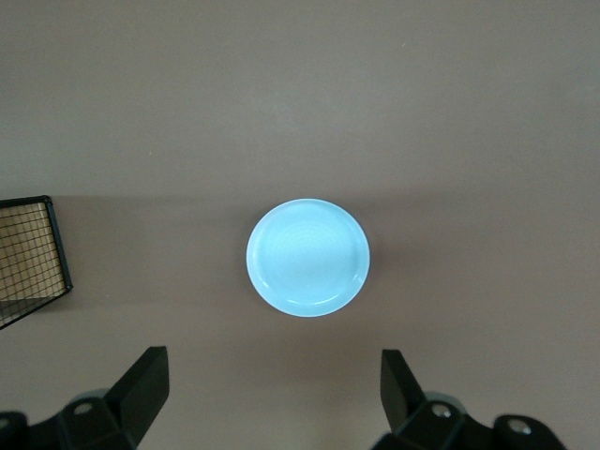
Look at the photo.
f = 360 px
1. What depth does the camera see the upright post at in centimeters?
no upright post in view
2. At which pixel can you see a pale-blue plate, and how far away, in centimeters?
[307, 258], 56.0 centimeters
